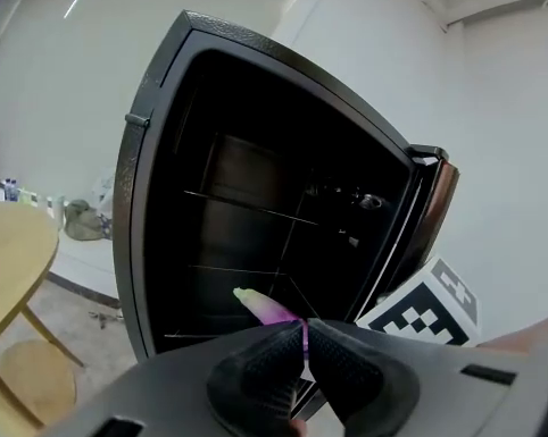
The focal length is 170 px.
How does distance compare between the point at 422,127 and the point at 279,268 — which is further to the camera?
the point at 422,127

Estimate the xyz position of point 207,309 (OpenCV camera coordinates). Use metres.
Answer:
(-0.234, 0.301, 0.527)

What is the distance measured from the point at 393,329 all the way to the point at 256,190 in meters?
0.45

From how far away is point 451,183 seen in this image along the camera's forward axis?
0.592 ft

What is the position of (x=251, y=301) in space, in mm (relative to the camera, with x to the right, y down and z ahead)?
(-37, 126, 246)

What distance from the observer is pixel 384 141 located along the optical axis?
0.19 m

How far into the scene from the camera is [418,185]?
0.22 m

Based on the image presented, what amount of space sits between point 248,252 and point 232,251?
4.8 centimetres

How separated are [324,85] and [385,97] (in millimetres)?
831

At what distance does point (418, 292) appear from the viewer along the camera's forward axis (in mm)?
82

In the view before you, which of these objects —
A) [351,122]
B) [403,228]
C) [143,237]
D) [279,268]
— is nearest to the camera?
[143,237]

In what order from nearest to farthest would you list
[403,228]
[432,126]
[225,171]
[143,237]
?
[143,237], [403,228], [225,171], [432,126]

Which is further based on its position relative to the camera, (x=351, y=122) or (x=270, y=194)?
(x=270, y=194)

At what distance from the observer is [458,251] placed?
0.52m

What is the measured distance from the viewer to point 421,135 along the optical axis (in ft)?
2.22

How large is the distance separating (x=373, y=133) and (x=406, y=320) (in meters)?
0.21

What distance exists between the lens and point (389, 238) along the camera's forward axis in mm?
240

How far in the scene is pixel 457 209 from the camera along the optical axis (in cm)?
56.2

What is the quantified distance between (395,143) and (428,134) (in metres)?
0.89

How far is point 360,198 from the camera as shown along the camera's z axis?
0.872 ft

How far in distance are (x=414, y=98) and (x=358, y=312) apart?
1086mm

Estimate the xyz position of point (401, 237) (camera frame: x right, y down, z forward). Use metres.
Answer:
(0.205, 0.028, 0.229)

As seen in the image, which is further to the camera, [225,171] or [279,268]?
[279,268]
